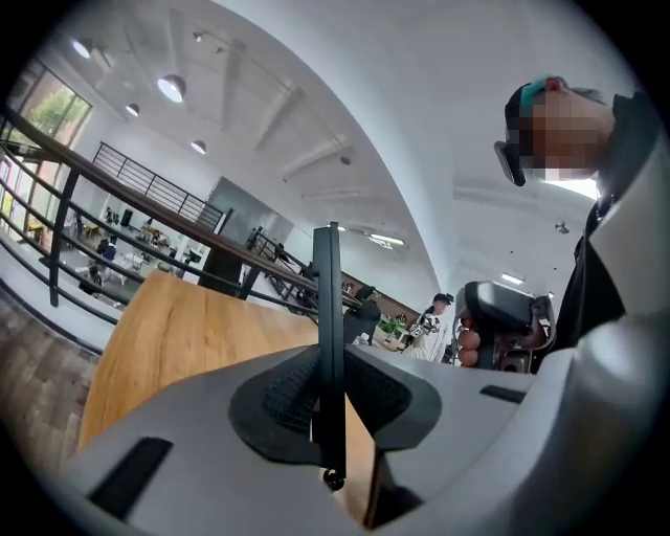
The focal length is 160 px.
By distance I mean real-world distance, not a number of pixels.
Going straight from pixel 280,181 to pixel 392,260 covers five hundred eighteen centimetres.
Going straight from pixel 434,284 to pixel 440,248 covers one hundred six centimetres.
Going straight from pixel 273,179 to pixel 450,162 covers five hundred seventy-three centimetres.
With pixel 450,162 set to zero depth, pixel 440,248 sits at seventy-one centimetres.
